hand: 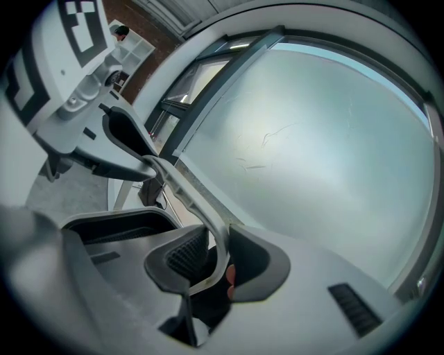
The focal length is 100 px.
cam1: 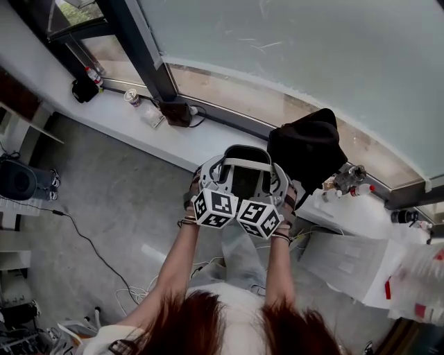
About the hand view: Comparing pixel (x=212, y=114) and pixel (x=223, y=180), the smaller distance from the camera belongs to pixel (x=223, y=180).
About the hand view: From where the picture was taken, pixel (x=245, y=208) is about 44.5 cm away.
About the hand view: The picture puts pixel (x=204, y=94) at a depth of 60.1 cm.
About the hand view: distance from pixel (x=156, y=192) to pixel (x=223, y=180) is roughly 43.4 cm
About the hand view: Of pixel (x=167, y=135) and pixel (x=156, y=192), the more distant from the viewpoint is pixel (x=167, y=135).
